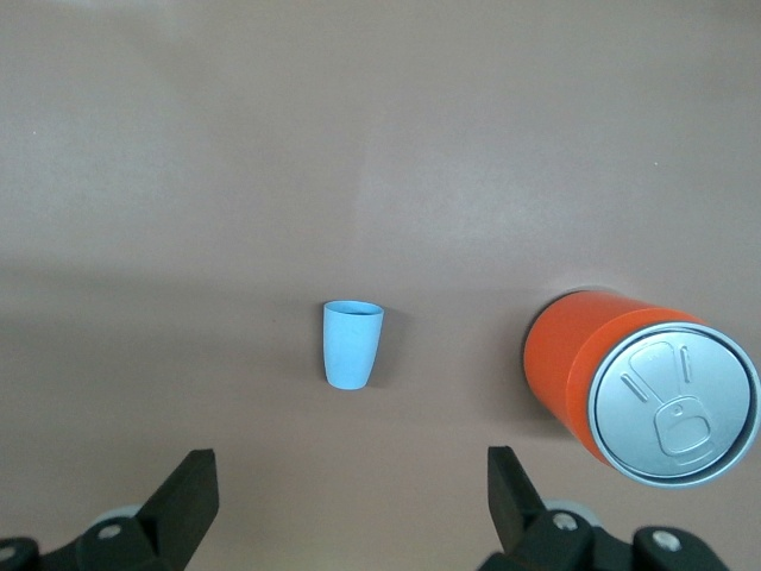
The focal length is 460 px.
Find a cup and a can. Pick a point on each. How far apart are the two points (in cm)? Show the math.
Cup: at (352, 324), depth ~ 58.0 cm
Can: at (656, 391), depth ~ 43.8 cm
Difference in the image plane ~ 30.6 cm
Depth difference = 58.0 - 43.8 = 14.2 cm
Distance = sqrt(difference in the image plane**2 + depth difference**2) = sqrt(30.6**2 + 14.2**2) = 33.7 cm
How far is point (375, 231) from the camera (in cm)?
62.7
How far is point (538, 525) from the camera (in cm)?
10.7
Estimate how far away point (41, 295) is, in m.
0.653
